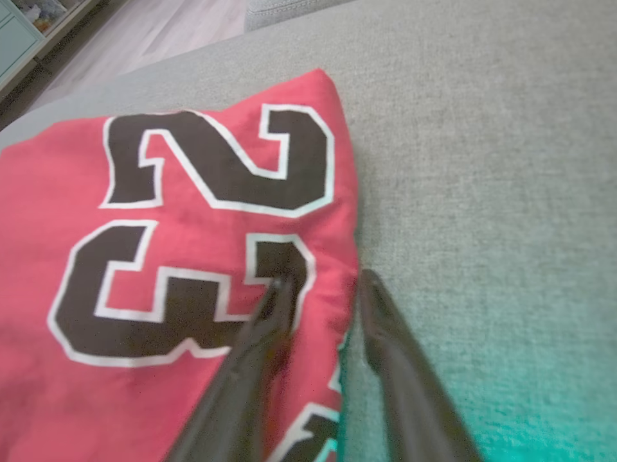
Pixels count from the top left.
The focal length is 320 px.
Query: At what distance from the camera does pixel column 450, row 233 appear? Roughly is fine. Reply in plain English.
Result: 10 cm, roughly.
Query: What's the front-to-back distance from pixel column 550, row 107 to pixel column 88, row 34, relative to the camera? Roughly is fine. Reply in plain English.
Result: Looks like 213 cm.
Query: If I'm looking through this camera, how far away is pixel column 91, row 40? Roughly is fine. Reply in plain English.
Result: Looks like 210 cm.
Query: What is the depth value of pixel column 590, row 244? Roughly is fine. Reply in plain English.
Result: The camera is 8 cm from pixel column 590, row 244.
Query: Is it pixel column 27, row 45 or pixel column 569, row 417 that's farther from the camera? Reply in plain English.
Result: Pixel column 27, row 45 is deeper.
